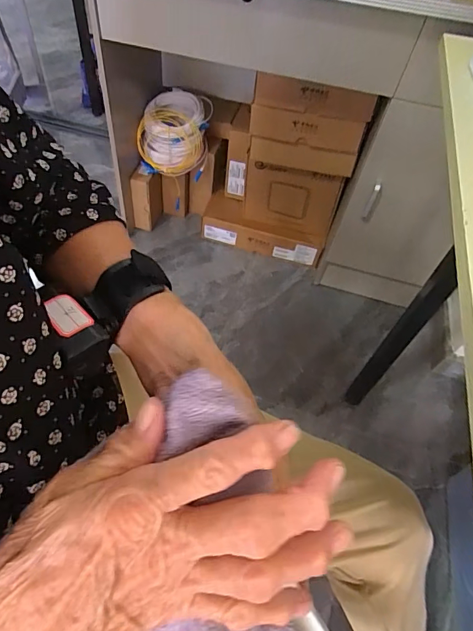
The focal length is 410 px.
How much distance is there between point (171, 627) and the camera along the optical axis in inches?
9.26

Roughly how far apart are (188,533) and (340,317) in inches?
40.74

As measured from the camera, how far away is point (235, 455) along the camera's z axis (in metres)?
0.195

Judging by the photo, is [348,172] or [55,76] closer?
[348,172]

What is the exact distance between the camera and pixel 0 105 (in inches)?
8.99

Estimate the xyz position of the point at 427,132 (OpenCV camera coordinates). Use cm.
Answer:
(35.6, -34.3, 76.4)

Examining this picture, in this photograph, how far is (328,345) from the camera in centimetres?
111.7

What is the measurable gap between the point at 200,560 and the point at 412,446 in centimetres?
94.2

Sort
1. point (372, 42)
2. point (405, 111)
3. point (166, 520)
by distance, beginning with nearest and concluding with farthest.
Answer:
1. point (166, 520)
2. point (372, 42)
3. point (405, 111)

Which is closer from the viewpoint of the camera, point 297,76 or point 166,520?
point 166,520

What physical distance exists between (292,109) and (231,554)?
34.36 inches

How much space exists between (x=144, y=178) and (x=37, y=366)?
1.014 m

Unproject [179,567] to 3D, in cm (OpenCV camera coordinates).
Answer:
(-2.6, 11.2, 19.8)

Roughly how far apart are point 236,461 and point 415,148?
0.795 metres

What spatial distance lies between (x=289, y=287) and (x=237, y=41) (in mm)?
656

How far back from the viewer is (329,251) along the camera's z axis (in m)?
1.100

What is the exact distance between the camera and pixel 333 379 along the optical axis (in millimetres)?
1064

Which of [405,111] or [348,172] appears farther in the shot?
[348,172]

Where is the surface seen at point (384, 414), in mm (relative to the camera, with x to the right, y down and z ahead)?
(360, 236, 1069)

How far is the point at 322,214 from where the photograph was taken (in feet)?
3.725

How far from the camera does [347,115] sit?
0.842 metres

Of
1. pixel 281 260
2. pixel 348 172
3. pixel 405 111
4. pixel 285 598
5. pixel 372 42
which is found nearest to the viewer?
pixel 285 598

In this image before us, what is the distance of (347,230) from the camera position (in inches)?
40.25
